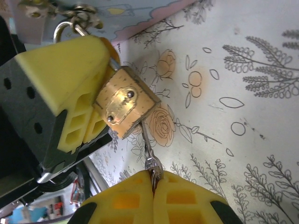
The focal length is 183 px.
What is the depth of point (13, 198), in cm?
10.5
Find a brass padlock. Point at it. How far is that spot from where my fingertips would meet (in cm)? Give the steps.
Where the fingertips would meet: at (153, 181), depth ≈ 9.3 cm
Brass padlock: at (124, 105), depth ≈ 8.9 cm
Forward = object depth − fingertip depth = 8.9 − 9.3 = -0.4 cm
Right of the fingertips ≈ -1.4 cm
Down from the fingertips ≈ -3.9 cm
Total distance = √(forward² + right² + down²) = √((-0.4)² + (-1.4)² + (-3.9)²) = 4.2 cm
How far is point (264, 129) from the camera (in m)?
0.07
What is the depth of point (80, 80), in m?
0.08
